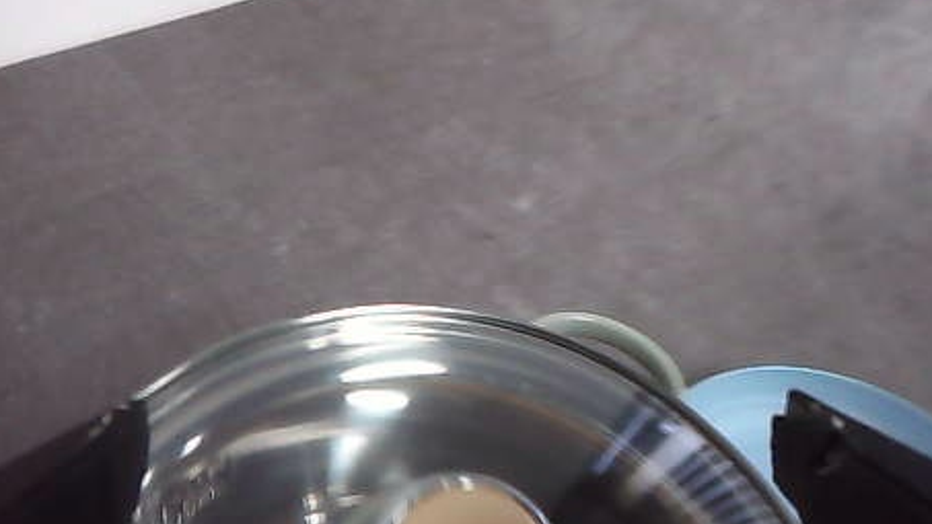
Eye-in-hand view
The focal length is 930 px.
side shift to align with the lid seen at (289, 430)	left 0.06 m
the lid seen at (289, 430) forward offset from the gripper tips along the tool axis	0.16 m
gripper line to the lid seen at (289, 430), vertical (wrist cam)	down 0.10 m
